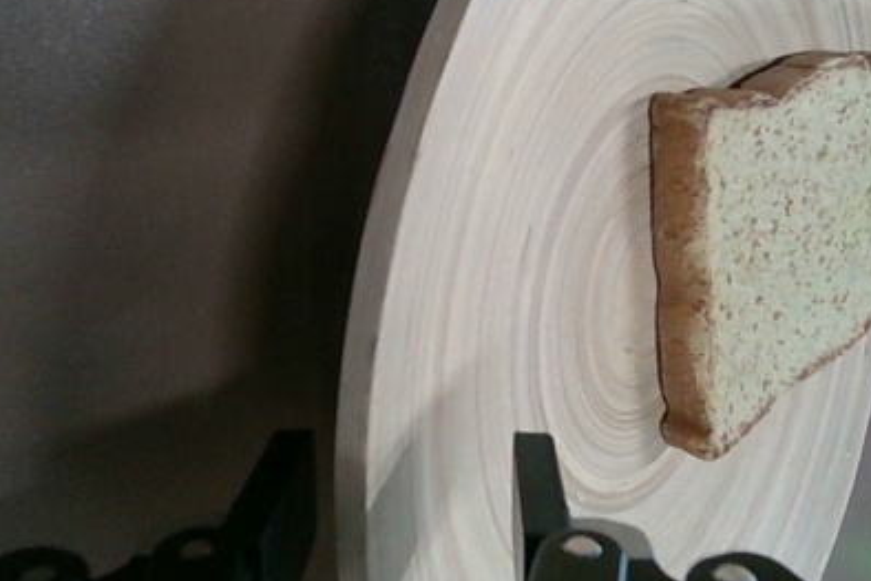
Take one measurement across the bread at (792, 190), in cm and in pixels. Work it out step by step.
Actual span ~ 11.1 cm
Edge pixels: (789, 58), (798, 379)
Span in pixels = sqrt((798 - 789)**2 + (379 - 58)**2) = 321 px
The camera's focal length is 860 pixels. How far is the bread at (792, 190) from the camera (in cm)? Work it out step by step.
Depth = focal length * actual span / span in pixels = 860 * 11.1 / 321 = 29.7 cm
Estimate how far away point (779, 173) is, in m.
0.27
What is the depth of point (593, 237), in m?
0.24
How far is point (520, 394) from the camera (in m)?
0.21
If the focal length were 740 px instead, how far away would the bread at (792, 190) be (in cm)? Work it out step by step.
Depth = focal length * actual span / span in pixels = 740 * 11.1 / 321 = 25.6 cm
